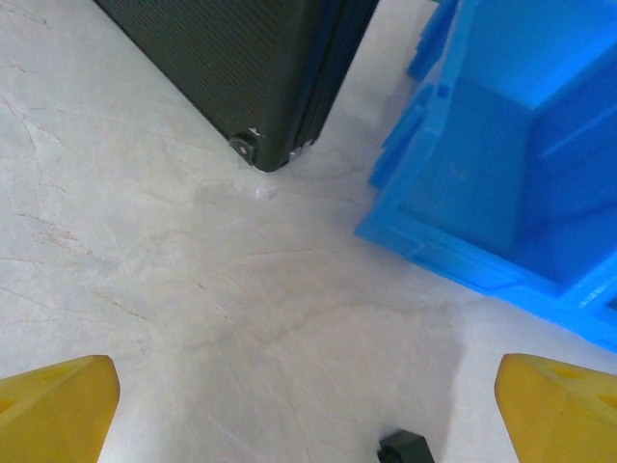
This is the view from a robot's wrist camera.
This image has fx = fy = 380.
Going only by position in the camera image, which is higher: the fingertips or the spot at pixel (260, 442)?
The fingertips.

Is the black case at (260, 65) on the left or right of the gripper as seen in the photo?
Left.

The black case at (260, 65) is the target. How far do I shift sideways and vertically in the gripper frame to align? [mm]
Left: 22 millimetres, then up: 65 millimetres.

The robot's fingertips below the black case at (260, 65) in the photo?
Yes.

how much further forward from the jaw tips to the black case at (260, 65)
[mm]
142 millimetres.

